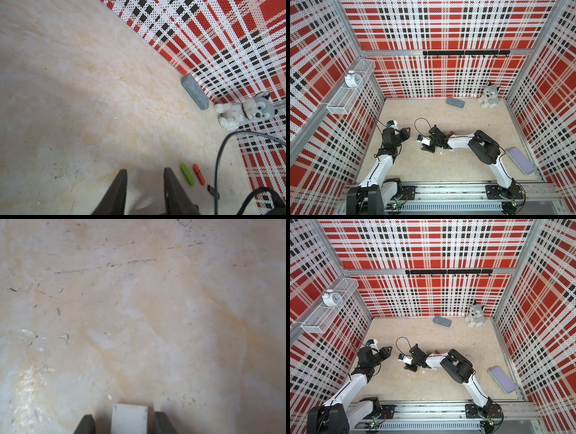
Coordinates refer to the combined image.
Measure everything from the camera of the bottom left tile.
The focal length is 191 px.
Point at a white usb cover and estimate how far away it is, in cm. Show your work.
Pixel: (129, 424)
Opposite edges: (111, 422), (147, 425)
Span in pixels = √((147 - 111)² + (425 - 422)²) = 36 px
True span ≈ 1.9 cm
Distance from the camera = focal length · true span / span in pixels = 191 · 1.9 / 36 = 10.1 cm
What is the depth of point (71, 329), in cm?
11.9
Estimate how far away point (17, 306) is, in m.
0.126
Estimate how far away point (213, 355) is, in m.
0.111
